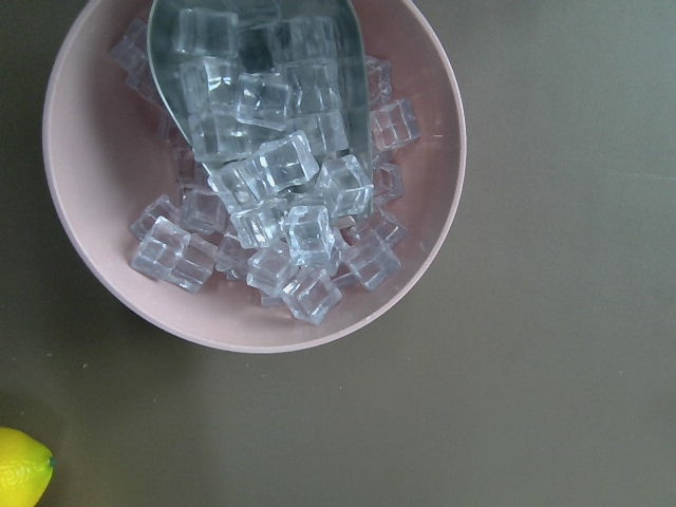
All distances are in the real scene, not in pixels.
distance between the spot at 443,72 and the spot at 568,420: 11.6in
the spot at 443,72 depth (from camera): 9.6in
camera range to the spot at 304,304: 10.4in
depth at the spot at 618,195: 14.3in
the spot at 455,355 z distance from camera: 14.4in
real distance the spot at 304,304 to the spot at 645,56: 12.0in
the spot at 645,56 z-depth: 13.8in
